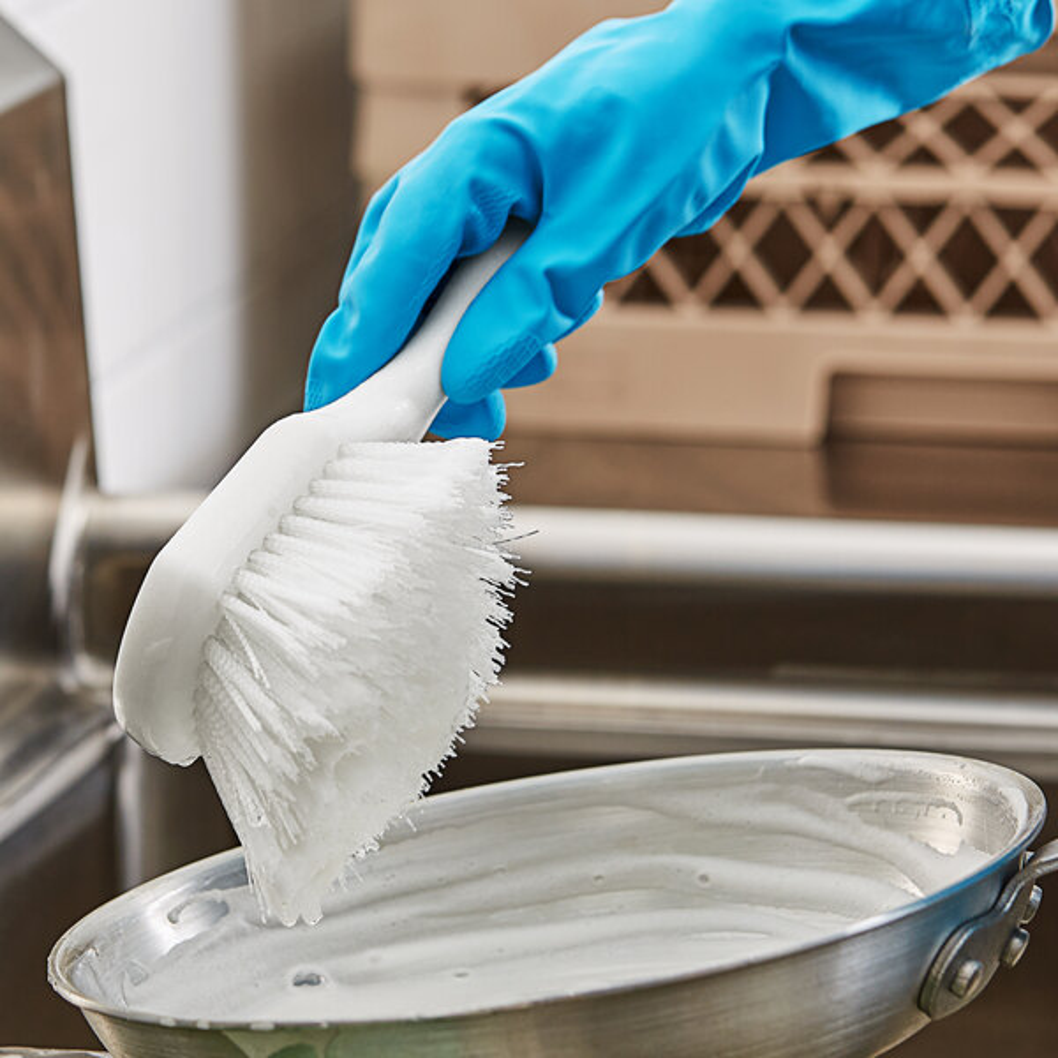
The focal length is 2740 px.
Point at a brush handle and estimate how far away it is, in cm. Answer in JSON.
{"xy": [422, 357], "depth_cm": 73.4}
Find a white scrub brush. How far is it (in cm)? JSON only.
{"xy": [327, 618], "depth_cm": 65.2}
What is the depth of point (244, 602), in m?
0.654
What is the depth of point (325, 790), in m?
0.670
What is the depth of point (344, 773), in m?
0.680
